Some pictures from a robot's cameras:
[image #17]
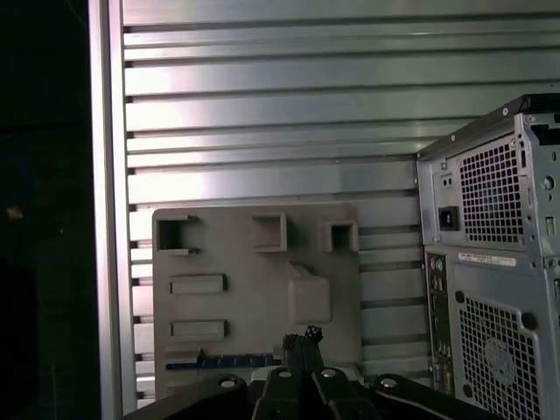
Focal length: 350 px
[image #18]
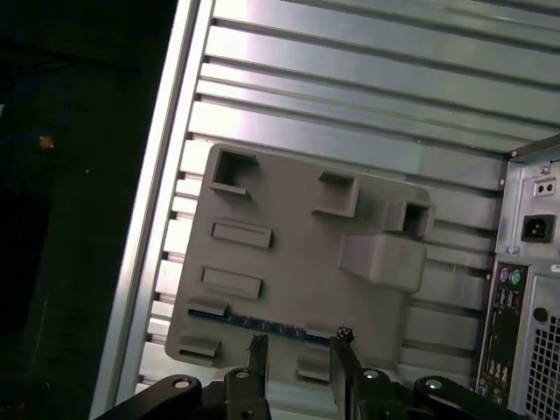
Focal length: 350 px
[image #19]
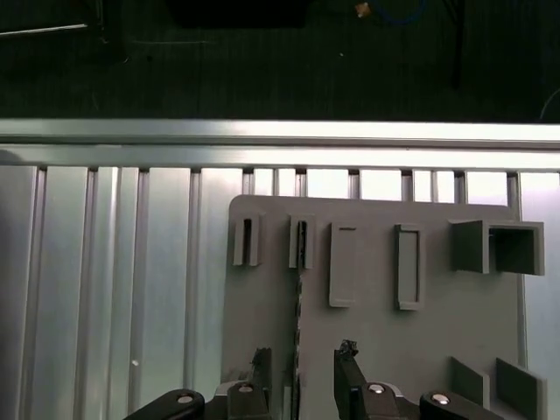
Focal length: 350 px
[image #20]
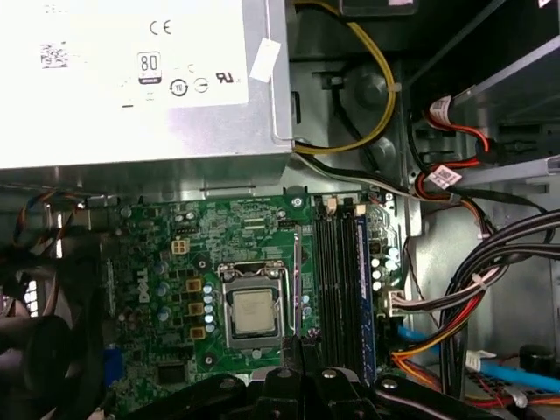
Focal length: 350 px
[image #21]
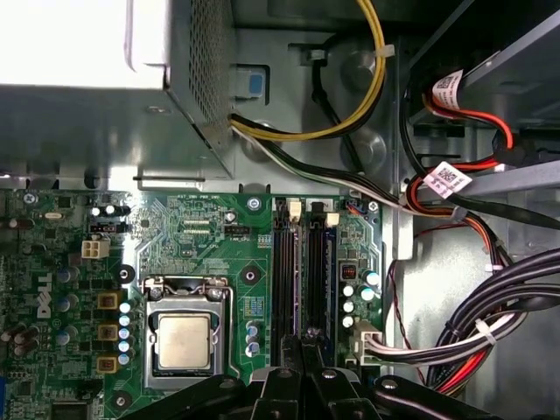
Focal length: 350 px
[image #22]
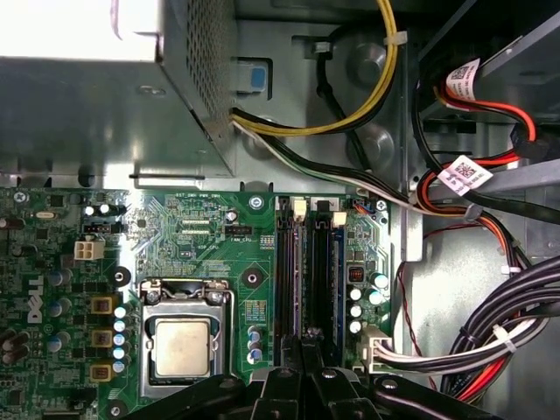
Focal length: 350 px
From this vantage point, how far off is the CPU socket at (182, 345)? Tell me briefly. Maybe 19.0 centimetres.
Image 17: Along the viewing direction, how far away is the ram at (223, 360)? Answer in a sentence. It's roughly 35.0 centimetres from the lens.
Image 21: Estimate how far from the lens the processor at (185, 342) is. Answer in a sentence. That's 20.0 centimetres.
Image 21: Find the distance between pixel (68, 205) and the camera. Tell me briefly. Close to 20.4 centimetres.
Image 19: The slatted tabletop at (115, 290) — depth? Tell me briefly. Roughly 25.4 centimetres from the viewpoint.
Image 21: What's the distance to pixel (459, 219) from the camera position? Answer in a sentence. The depth is 18.6 centimetres.
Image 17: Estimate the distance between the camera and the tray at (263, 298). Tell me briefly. Roughly 36.5 centimetres.
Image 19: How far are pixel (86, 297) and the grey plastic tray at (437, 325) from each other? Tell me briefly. Around 25.6 centimetres.
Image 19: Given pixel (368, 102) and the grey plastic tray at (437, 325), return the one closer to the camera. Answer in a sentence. The grey plastic tray at (437, 325) sits closer.
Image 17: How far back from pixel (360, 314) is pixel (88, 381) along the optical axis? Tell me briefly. About 76.2 centimetres further away.
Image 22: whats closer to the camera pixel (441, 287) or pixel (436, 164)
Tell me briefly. Going with pixel (436, 164).
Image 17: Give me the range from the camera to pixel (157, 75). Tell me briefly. Somewhere near 38.2 centimetres.
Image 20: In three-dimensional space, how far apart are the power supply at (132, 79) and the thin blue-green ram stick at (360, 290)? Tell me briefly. Somewhere around 20.5 centimetres.
